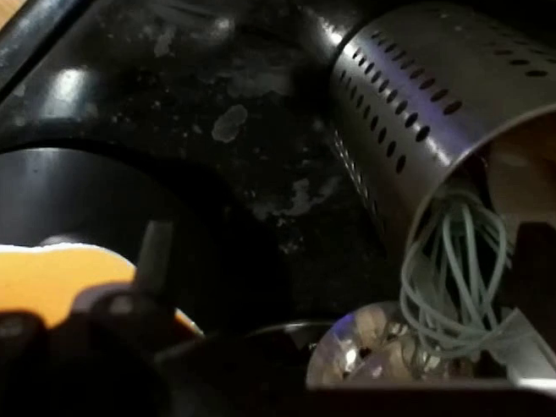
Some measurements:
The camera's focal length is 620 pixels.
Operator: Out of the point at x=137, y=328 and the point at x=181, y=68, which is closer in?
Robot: point at x=137, y=328
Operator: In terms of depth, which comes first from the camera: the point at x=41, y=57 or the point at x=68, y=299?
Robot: point at x=41, y=57
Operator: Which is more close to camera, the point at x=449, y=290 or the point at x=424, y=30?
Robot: point at x=449, y=290
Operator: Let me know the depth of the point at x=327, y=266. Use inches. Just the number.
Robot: 18.2
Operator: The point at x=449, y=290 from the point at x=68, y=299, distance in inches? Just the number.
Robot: 11.0
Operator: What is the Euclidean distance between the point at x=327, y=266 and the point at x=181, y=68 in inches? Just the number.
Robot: 7.1
